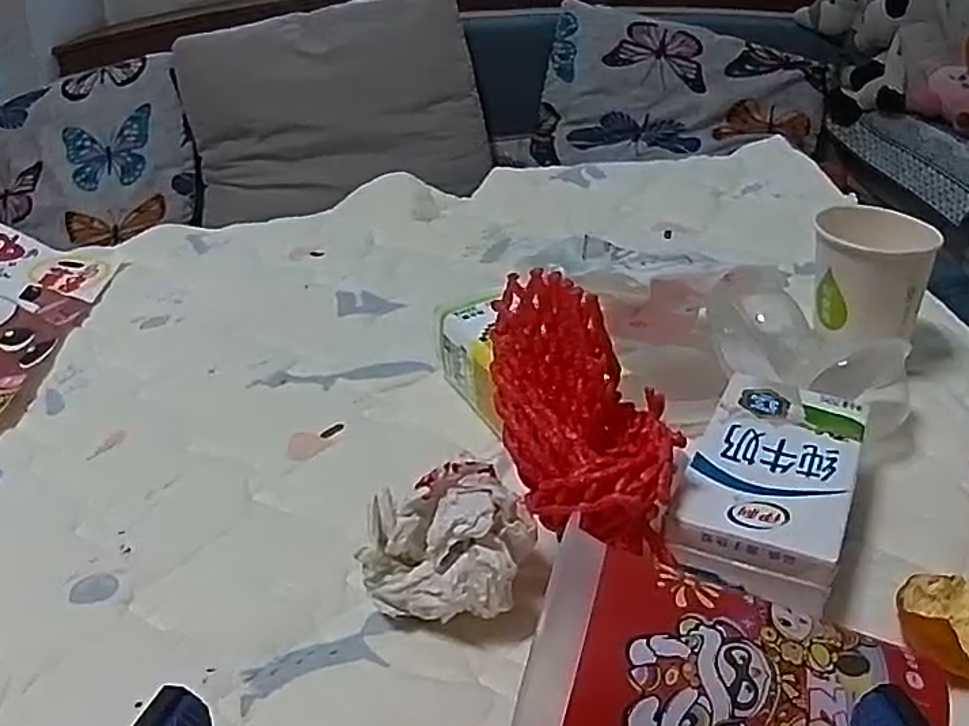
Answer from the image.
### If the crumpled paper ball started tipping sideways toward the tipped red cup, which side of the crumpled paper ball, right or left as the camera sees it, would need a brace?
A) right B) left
A

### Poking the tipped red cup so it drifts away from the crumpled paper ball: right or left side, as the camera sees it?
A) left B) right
A

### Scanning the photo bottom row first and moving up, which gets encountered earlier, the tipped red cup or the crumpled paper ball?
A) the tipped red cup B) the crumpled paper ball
A

